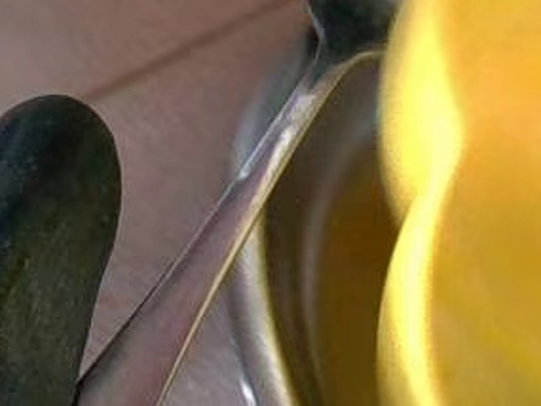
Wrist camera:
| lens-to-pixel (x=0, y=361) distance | 68 mm |
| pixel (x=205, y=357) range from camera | 133 mm |
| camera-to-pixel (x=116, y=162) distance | 100 mm |
